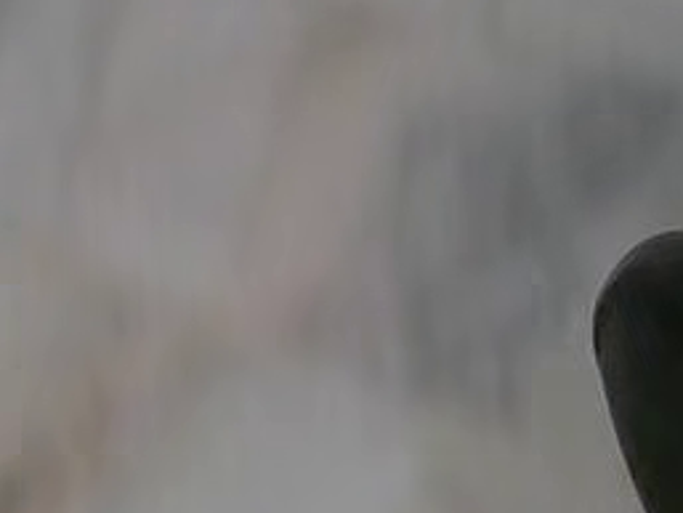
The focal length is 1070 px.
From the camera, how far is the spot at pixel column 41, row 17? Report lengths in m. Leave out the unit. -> 0.775
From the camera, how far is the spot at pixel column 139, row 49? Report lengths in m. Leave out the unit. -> 0.765
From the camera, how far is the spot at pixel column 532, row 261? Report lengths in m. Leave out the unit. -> 0.683
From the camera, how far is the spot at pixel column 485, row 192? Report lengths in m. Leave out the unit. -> 0.706
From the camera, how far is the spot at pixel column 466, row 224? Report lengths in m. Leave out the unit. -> 0.699
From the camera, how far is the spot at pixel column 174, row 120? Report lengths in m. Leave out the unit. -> 0.753
